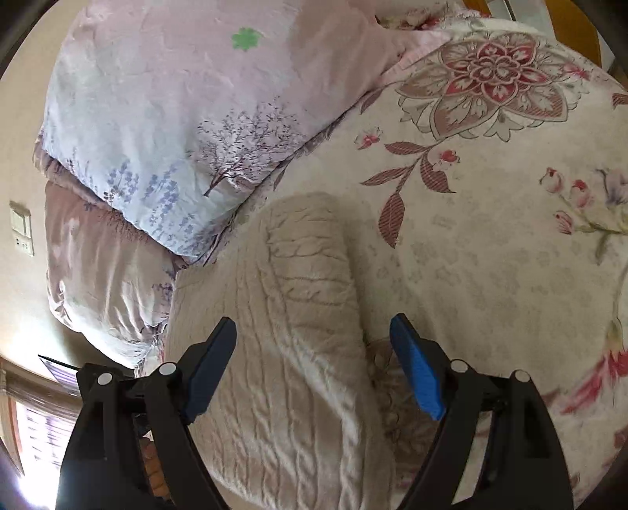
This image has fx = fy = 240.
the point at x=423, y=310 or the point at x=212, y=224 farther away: point at x=212, y=224
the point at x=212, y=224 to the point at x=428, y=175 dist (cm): 25.5
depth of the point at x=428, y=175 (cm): 14.0
